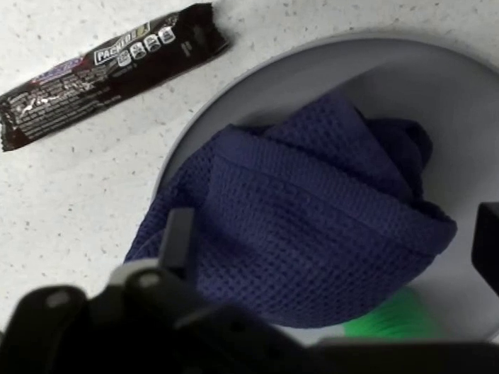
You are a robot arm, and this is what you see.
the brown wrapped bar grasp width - 3.2 cm
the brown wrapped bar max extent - 13.1 cm
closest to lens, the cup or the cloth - the cloth
